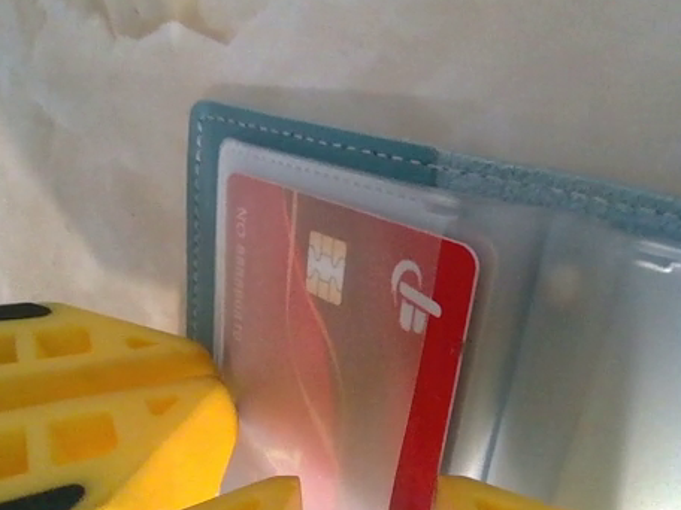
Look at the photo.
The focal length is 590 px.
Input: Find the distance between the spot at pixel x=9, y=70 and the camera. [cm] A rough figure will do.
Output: 16 cm
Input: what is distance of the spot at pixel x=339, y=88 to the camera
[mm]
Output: 107 mm
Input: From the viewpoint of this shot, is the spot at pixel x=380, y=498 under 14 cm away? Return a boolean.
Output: True
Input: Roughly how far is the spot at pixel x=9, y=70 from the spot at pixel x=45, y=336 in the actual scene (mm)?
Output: 85 mm
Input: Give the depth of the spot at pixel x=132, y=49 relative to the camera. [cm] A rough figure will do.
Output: 14 cm
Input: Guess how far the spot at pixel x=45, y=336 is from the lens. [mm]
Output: 119 mm
